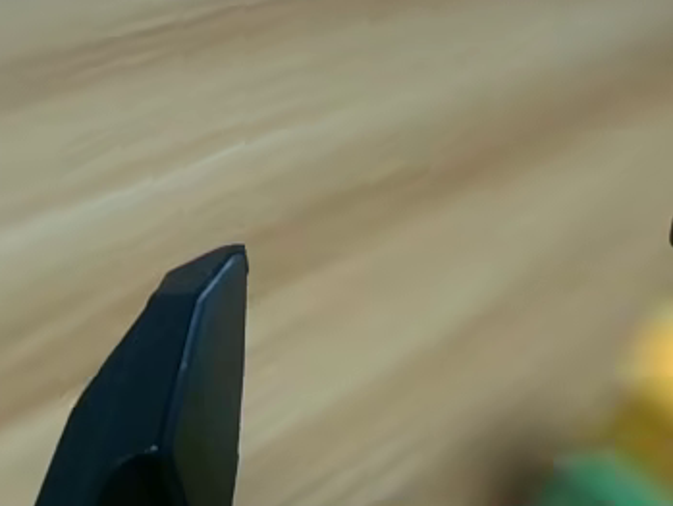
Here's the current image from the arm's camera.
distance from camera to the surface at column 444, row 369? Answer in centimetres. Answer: 33.2cm from the camera.
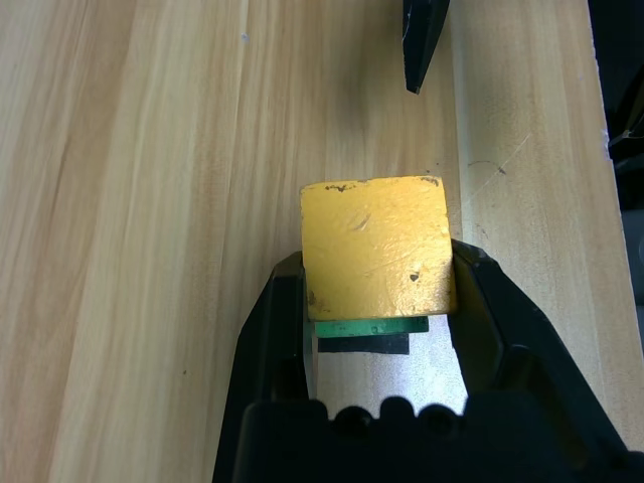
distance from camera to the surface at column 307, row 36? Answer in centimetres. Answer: 26.8cm from the camera.
